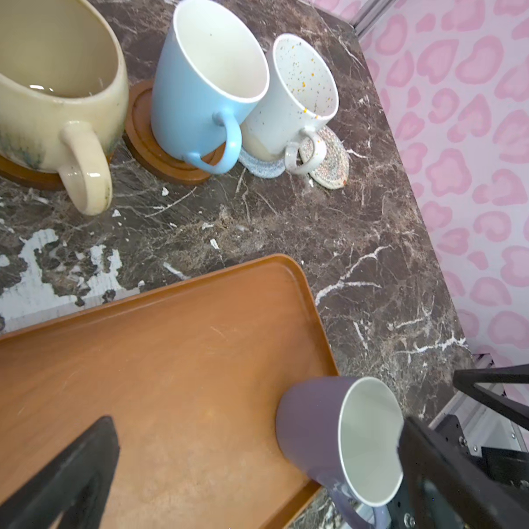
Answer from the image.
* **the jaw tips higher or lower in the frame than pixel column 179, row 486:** Higher.
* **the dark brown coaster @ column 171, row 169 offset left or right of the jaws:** Left: 0.08 metres.
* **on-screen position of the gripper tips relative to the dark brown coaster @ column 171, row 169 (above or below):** Below.
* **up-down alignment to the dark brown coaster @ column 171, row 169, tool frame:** Up: 0.03 metres.
